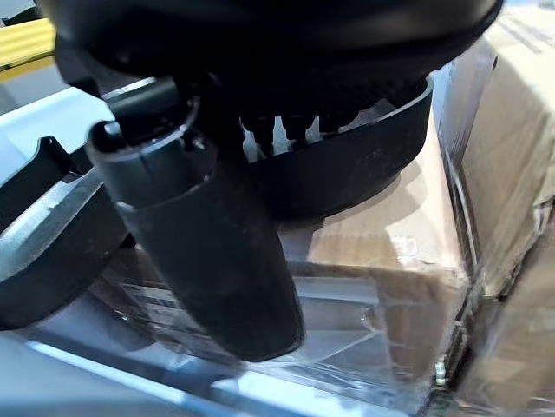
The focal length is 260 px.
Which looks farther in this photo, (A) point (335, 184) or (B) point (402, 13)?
(A) point (335, 184)

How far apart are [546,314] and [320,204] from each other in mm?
107

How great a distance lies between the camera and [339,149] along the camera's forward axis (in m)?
0.089

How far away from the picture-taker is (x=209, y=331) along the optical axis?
7.9 cm

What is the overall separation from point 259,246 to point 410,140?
6.6 centimetres

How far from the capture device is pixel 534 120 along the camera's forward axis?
110 mm

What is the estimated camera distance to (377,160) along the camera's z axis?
0.303 feet

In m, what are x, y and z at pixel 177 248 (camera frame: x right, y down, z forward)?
(-0.023, 0.008, 0.061)

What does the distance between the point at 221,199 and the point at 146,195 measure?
15 millimetres

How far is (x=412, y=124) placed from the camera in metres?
0.089

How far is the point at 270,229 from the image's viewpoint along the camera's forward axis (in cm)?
7.3

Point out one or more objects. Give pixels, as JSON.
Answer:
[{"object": "flatter carton", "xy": [408, 251]}]

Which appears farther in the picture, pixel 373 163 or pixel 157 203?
pixel 373 163

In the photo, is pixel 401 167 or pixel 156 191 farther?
pixel 401 167

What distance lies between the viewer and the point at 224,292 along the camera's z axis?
7.0cm

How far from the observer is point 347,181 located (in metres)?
0.093

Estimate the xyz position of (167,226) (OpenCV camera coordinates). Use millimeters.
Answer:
(-24, 2, 58)

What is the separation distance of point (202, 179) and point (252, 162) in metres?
0.031
